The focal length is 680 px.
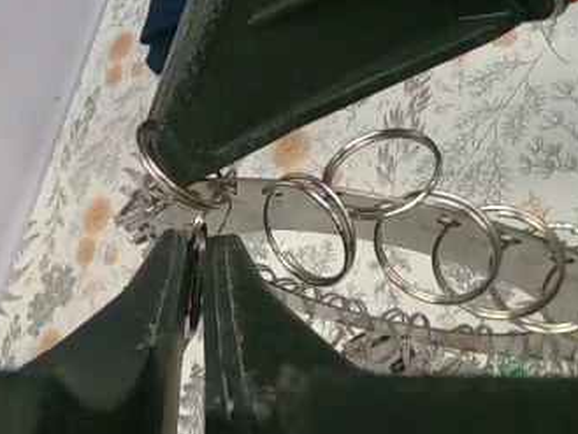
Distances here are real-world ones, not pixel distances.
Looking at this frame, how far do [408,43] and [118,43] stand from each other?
0.710 metres

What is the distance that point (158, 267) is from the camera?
0.117m

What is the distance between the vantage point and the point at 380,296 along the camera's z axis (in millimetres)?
526

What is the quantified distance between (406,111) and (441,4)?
0.420 metres

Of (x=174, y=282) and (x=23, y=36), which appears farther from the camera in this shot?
(x=23, y=36)

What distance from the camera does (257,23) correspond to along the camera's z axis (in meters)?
0.136

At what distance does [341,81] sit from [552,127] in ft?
1.296

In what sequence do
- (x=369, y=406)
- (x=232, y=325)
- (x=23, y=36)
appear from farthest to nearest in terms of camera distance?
(x=23, y=36)
(x=232, y=325)
(x=369, y=406)

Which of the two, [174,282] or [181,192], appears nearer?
[174,282]

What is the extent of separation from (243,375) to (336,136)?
52.4 centimetres

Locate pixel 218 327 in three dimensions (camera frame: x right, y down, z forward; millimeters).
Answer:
(-10, 15, 92)

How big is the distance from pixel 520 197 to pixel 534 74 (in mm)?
96

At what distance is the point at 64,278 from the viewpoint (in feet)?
2.336

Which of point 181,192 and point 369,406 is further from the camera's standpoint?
point 181,192

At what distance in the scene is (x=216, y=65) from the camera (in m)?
0.135

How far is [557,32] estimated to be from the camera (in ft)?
1.702

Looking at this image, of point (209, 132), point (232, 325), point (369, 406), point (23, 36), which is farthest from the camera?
point (23, 36)

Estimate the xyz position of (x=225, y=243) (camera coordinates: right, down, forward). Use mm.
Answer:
(-13, 5, 134)

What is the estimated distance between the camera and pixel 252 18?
0.445 feet

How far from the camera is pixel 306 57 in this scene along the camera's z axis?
0.466 feet

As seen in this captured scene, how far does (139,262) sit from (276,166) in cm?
17.0

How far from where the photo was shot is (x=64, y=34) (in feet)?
2.689

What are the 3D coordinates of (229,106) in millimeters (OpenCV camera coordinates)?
(-12, -23, 138)
